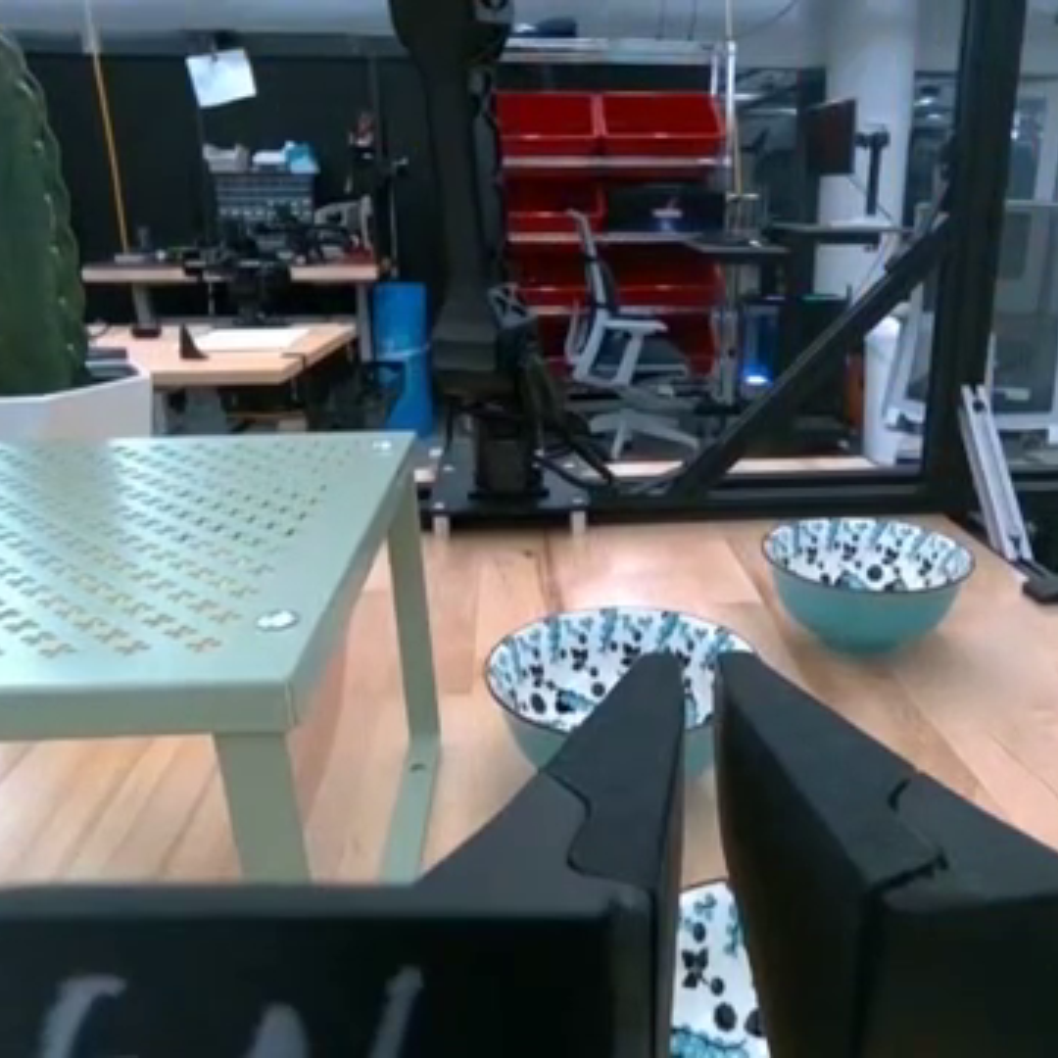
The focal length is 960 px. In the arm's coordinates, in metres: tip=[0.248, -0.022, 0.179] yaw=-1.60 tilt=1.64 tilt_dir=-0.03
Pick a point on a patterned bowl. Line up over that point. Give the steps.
Patterned bowl: at (874, 603)
Going straight down, the gripper lands: below the image
Error right in the image ≈ 0.123 m
Error up in the image ≈ 0.367 m
Image right, in the arm's axes = (cos(yaw), sin(yaw)) = (cos(-1.60), sin(-1.60)) = (-0.029, -1.000)
Image up, in the arm's axes = (-sin(yaw), cos(yaw)) = (1.000, -0.029)
Move = error right * image right + error up * image up = 0.123 * (-0.029, -1.000) + 0.367 * (1.000, -0.029) = (0.363, -0.134) m
Goal = tip + move = (0.248, -0.022) + (0.363, -0.134) = (0.611, -0.156) m
Length of the move = sqrt(0.363^2 + (-0.134)^2) = 0.387 m
Lined up to begin with (within 0.02 m)? 0.387 >= 0.02, so no
